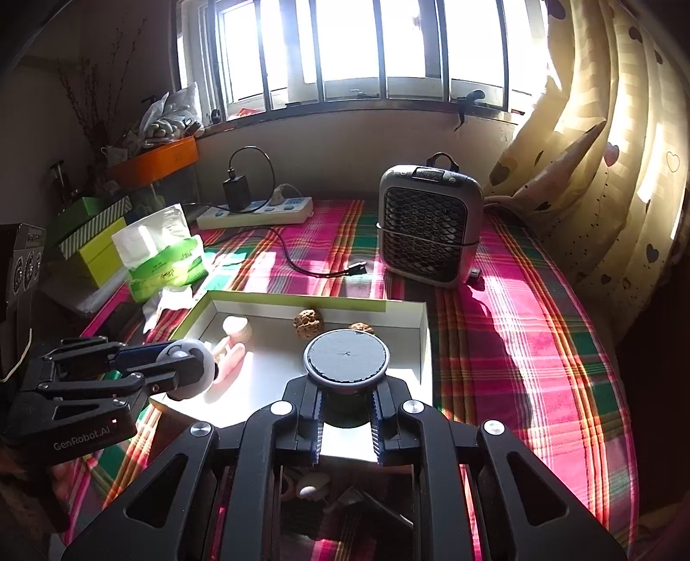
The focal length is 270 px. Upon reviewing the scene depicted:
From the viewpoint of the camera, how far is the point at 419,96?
466 mm

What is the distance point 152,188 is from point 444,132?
692 millimetres

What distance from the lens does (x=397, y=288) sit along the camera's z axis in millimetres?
310

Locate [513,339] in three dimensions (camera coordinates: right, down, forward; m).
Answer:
(0.179, 0.052, 0.233)

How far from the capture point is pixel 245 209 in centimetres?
50.6

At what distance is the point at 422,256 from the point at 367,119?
0.395 m

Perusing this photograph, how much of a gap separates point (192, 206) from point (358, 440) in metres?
0.723

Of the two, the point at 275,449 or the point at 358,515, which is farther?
the point at 358,515

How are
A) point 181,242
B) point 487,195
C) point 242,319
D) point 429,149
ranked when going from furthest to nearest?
point 429,149 > point 487,195 > point 181,242 > point 242,319

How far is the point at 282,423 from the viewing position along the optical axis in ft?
0.240

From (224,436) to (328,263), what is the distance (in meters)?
0.309

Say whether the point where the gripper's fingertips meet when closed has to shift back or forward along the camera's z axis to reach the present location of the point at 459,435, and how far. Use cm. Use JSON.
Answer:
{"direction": "back", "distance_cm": 6.0}

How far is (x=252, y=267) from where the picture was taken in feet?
1.213

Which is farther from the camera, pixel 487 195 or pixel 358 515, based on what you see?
pixel 487 195

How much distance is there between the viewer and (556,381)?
18.4cm

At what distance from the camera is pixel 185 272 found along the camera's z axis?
1.111ft

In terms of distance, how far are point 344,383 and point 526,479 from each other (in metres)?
0.069

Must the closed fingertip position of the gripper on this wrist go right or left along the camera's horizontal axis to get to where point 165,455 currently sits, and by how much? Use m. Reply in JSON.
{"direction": "left", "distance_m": 0.051}

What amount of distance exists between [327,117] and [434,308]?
48.5cm

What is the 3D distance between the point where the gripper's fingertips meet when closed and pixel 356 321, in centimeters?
13.7

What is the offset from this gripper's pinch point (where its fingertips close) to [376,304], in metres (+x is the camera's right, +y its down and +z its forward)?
(0.031, -0.022, 0.119)

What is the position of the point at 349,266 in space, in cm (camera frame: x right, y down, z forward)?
(0.9, -3.0, 35.2)

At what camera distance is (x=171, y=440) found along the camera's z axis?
0.570 feet

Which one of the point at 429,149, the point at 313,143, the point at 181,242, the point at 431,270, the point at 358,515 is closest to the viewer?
the point at 358,515

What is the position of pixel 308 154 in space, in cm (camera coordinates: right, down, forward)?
(-8.2, -31.8, 56.6)

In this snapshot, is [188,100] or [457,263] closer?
[457,263]

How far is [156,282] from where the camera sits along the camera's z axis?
0.321m
